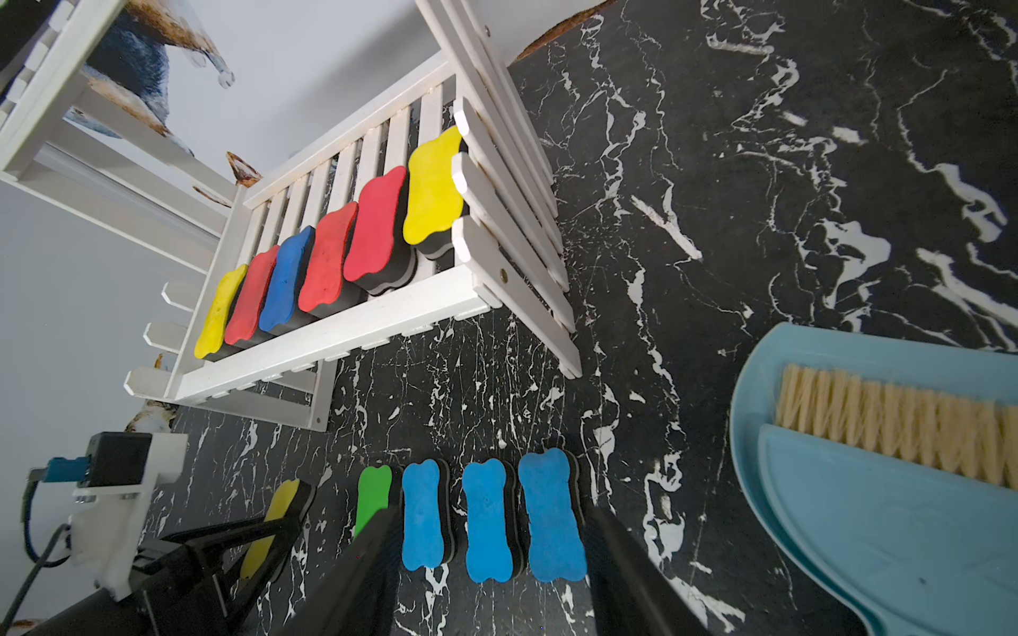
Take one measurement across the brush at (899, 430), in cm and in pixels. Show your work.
Real span ~ 3.4 cm
Edge pixels: (894, 457), (910, 387)
Span in the image = sqrt((910 - 894)**2 + (457 - 387)**2) = 72 px
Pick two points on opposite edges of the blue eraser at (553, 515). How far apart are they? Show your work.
Real span ~ 3.1 cm
Edge pixels: (529, 519), (575, 513)
Span in the image = sqrt((575 - 529)**2 + (519 - 513)**2) = 46 px
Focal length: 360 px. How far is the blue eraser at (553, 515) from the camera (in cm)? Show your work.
Distance from the camera = focal length * real span / span in the image = 360 * 3.1 / 46 = 24.3 cm
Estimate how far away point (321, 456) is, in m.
0.382
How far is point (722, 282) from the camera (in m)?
0.246
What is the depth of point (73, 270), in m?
0.580
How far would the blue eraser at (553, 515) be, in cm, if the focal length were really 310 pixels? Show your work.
Distance from the camera = focal length * real span / span in the image = 310 * 3.1 / 46 = 20.9 cm
